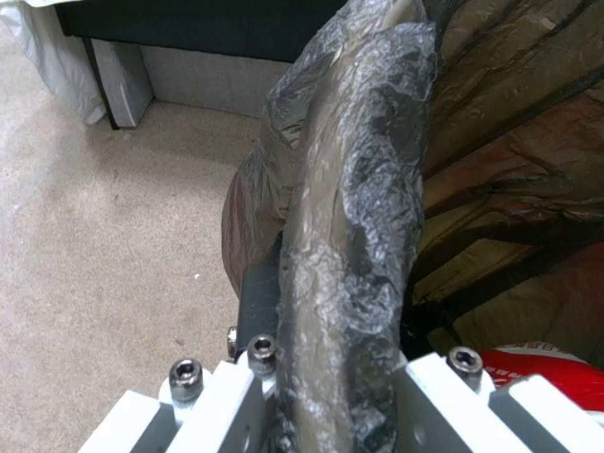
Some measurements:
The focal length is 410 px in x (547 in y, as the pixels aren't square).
how far between the surface at (219, 306) and the surface at (110, 166) -> ~37 cm
how far between the surface at (91, 258) and the surface at (8, 150) -> ~37 cm
how far between the surface at (201, 75) and the surface at (27, 296) -> ~47 cm
Along the viewing direction, how far away is the surface at (110, 166)? -> ~81 cm
